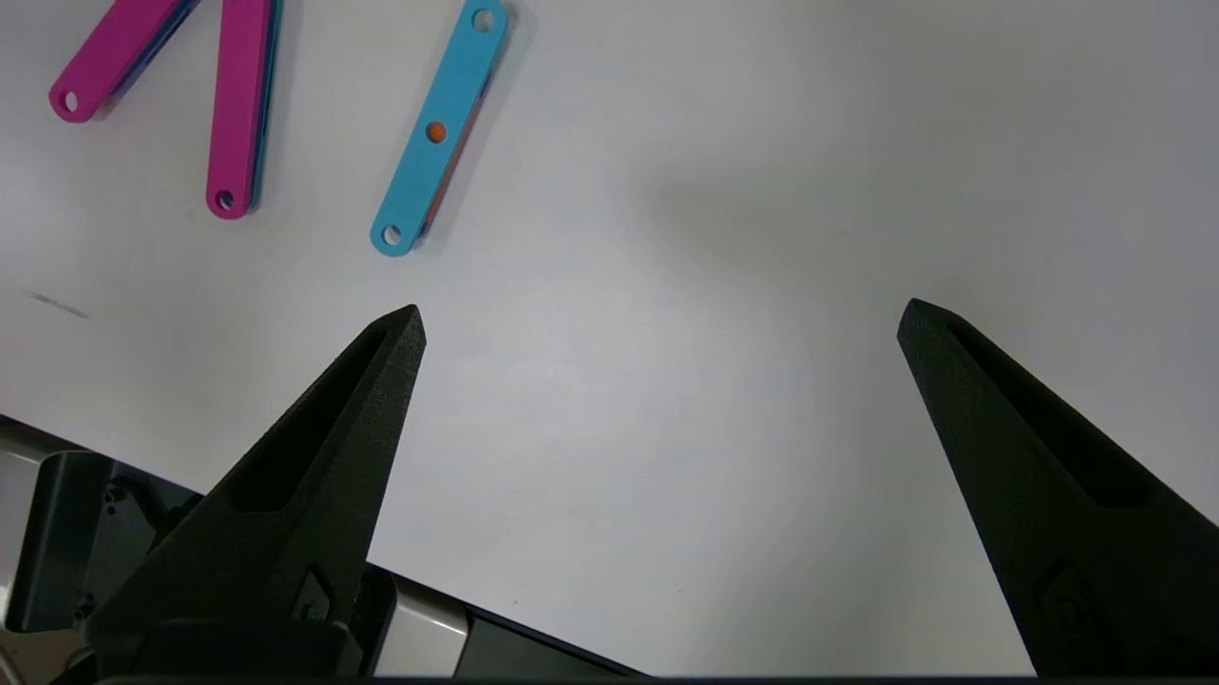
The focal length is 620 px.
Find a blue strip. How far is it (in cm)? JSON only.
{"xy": [471, 50], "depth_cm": 26.2}
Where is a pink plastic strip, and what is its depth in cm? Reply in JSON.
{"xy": [125, 31], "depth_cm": 27.9}
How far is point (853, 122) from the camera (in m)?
0.26
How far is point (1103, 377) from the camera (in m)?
0.27
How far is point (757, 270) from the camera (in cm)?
27.9
